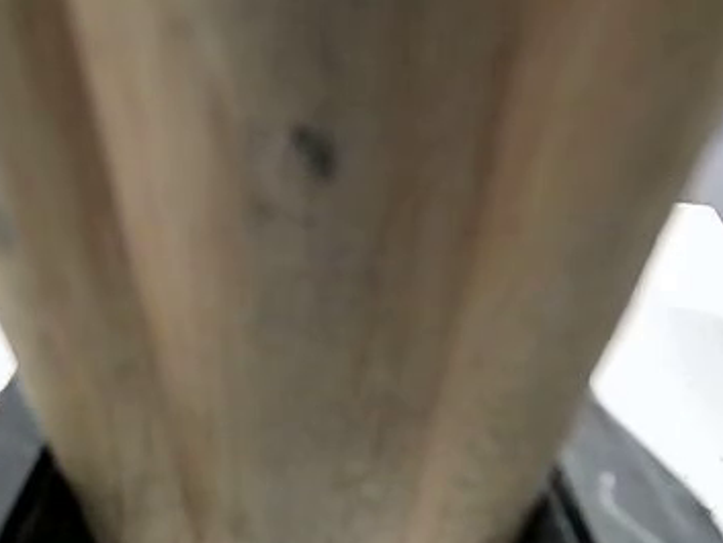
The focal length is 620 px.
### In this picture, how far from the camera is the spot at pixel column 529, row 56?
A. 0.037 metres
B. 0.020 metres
A

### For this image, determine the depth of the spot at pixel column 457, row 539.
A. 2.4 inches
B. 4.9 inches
A

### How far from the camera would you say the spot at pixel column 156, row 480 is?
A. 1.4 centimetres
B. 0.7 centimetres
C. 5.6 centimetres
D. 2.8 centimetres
C

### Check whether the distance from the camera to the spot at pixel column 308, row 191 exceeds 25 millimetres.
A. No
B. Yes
B

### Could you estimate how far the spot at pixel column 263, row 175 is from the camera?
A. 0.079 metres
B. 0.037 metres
B

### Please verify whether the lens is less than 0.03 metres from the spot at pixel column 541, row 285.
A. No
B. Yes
A

